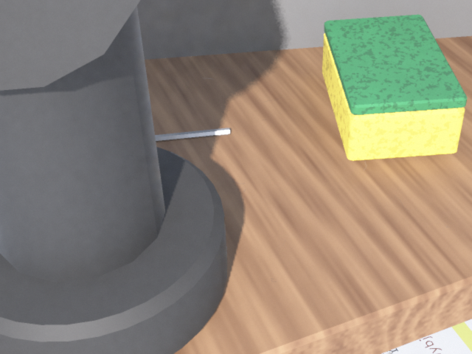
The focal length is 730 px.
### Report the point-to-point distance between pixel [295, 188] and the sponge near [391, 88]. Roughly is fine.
approx. 3 inches

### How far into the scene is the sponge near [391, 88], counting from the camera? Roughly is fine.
approx. 14 inches

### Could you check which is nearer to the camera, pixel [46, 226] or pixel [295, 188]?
pixel [46, 226]

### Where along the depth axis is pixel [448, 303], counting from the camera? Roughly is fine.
approx. 12 inches

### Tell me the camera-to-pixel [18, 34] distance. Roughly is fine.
approx. 7 inches

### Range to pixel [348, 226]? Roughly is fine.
approx. 13 inches

